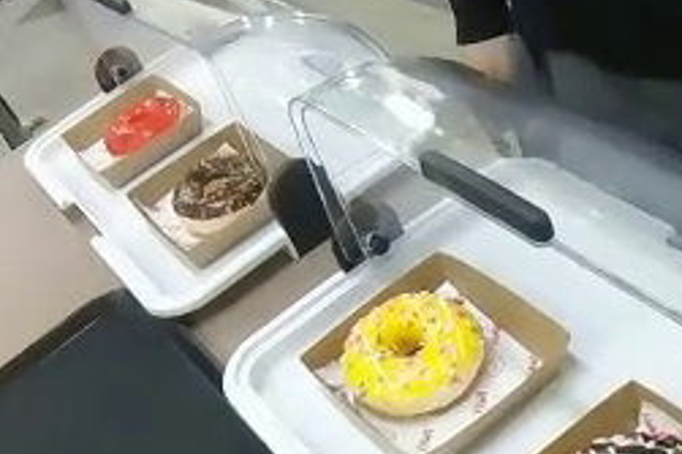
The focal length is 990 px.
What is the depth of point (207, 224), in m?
0.80
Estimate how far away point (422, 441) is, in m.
0.58
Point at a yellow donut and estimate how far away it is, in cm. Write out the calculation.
Pixel: (417, 352)
Edges: (348, 387), (476, 323)
Apparent span = sqrt((476 - 348)^2 + (387 - 323)^2) = 143 px
True span: about 8.7 cm
Distance = focal length * true span / apparent span = 990 * 8.7 / 143 = 60.2 cm
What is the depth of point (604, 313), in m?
0.60
